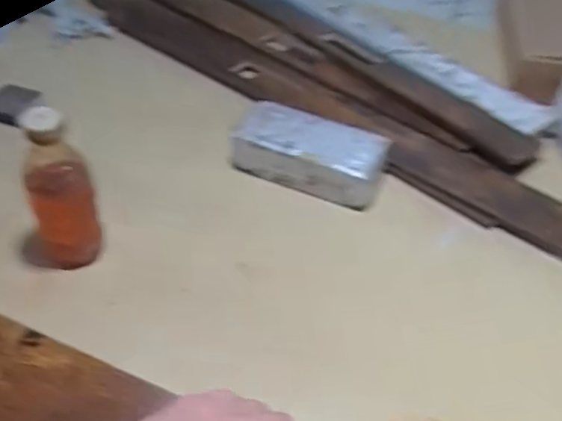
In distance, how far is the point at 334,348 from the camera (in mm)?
854

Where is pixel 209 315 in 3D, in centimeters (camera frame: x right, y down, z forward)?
(-10.3, 15.2, 85.3)

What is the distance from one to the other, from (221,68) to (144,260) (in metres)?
0.37

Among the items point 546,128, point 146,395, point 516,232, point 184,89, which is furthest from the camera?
point 184,89

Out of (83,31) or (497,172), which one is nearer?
(497,172)

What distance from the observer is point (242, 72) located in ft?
3.42

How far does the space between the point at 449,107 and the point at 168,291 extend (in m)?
0.51

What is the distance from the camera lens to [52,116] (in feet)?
1.94

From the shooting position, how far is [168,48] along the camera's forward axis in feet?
3.76

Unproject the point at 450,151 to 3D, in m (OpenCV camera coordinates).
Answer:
(0.253, -0.088, 0.879)

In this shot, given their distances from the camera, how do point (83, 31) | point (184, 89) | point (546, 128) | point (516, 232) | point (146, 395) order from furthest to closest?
1. point (83, 31)
2. point (184, 89)
3. point (546, 128)
4. point (516, 232)
5. point (146, 395)

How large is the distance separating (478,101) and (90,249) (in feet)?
1.97

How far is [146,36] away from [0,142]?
13.99 inches

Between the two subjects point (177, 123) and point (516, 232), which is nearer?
point (516, 232)

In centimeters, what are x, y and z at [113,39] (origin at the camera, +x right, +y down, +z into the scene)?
(-32.1, -33.0, 113.0)

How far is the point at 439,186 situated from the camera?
83.9 centimetres

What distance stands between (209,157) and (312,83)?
21.1cm

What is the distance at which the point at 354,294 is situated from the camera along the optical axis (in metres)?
0.85

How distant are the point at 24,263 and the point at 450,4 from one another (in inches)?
44.74

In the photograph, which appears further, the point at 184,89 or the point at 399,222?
the point at 184,89

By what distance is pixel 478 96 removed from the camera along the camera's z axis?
907mm

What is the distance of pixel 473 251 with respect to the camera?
79.0 centimetres

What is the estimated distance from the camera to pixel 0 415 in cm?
39.7
